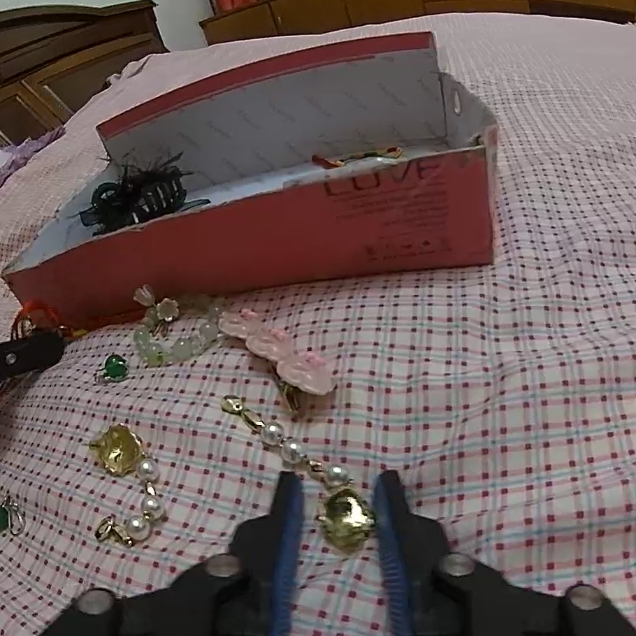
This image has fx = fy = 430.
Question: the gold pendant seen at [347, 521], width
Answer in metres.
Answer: 0.013 metres

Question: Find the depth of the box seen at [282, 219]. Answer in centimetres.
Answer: 16.0 centimetres

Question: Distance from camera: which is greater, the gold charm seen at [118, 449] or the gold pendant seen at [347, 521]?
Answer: the gold charm

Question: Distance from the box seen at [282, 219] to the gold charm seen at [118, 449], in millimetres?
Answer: 107 millimetres

